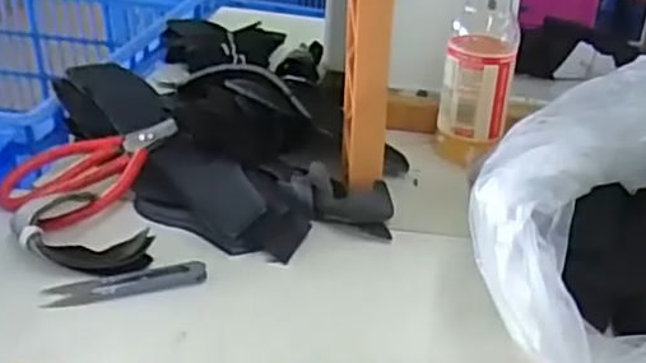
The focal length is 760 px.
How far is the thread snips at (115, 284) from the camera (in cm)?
51.4
